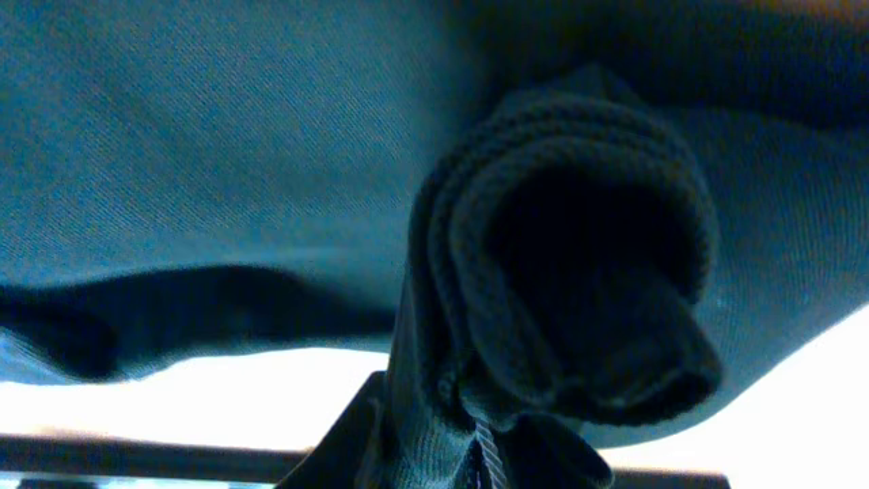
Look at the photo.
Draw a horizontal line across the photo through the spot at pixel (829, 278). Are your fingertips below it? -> Yes.
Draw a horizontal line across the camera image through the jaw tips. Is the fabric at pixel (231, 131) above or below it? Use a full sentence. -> The fabric at pixel (231, 131) appears above the jaw tips in the camera image.
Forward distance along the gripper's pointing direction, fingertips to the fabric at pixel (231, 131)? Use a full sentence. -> The approach-axis offset between the TCP and the fabric at pixel (231, 131) is 3.8 cm.
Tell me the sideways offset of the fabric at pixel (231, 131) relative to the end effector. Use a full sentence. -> To line the gripper up with the fabric at pixel (231, 131), it needs to move 4.9 cm to the left.
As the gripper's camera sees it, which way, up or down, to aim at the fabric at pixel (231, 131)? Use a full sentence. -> The gripper, to aim squarely at the fabric at pixel (231, 131), must move in the image up.
